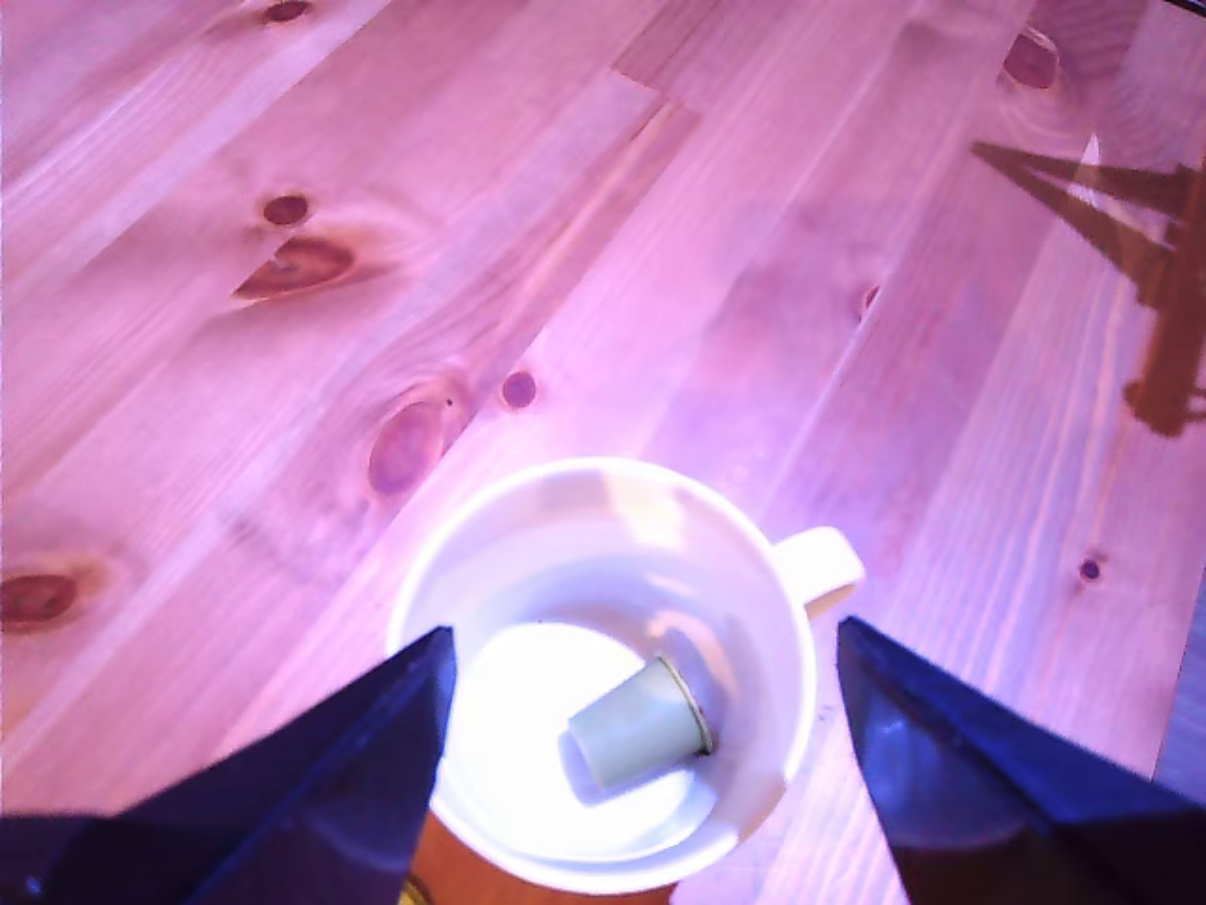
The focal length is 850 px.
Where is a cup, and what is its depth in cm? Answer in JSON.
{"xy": [579, 570], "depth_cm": 21.7}
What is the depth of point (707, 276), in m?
0.31
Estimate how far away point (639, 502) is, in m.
0.19
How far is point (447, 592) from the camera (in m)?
0.18
